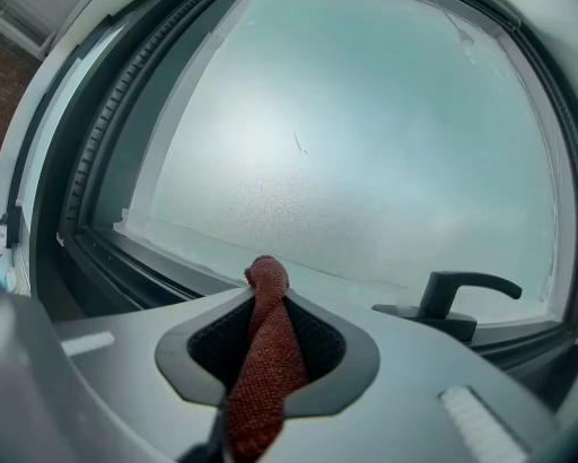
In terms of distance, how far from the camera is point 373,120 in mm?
159

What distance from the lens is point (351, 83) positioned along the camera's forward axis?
161 millimetres

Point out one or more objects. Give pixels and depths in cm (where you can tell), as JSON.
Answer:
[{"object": "frosted pane", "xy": [364, 128], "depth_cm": 16.0}, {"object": "red woven cloth", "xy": [262, 376]}, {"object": "black window handle", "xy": [437, 295]}]

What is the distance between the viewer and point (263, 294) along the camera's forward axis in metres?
0.100

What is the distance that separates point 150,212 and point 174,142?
103mm

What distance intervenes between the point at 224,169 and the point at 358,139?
153 mm

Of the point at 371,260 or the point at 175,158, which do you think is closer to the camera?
the point at 371,260

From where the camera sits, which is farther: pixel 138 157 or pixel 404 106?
pixel 138 157

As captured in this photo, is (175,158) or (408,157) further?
(175,158)

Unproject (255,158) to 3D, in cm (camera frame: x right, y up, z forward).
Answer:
(-3.6, 7.9, 17.2)

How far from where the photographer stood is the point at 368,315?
0.082 metres

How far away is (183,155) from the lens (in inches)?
7.17

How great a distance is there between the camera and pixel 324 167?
165 mm

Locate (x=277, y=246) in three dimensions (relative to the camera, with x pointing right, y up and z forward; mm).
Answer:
(-12, -15, 168)

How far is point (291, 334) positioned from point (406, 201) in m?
0.160

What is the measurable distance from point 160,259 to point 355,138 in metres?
0.252

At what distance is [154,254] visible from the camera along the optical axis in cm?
16.4

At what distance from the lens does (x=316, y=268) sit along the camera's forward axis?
0.537 feet
